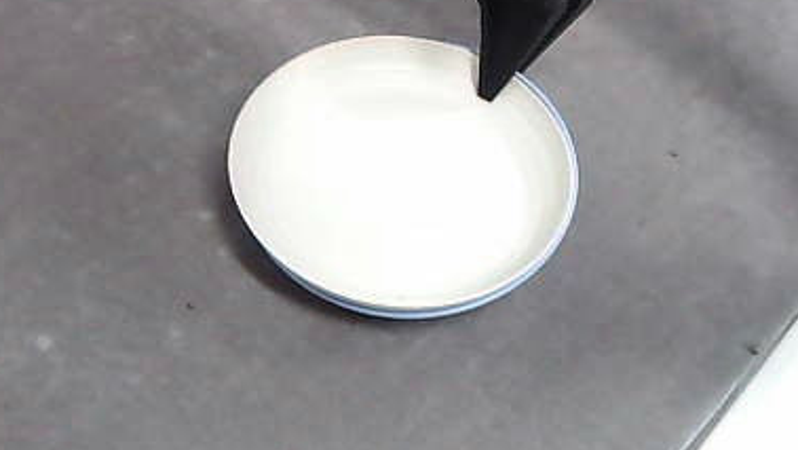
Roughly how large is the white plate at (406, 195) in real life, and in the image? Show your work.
Actual span: about 21.3 cm
Opposite edges: (231, 176), (577, 176)
Apparent span = 577 - 231 = 346 px
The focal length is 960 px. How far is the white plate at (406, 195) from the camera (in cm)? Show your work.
Distance = focal length * actual span / apparent span = 960 * 21.3 / 346 = 59.1 cm
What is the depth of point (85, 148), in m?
0.61
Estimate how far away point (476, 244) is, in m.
0.58
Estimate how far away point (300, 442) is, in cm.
50.2
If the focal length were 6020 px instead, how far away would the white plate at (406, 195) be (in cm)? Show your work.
Distance = focal length * actual span / apparent span = 6020 * 21.3 / 346 = 370.6 cm
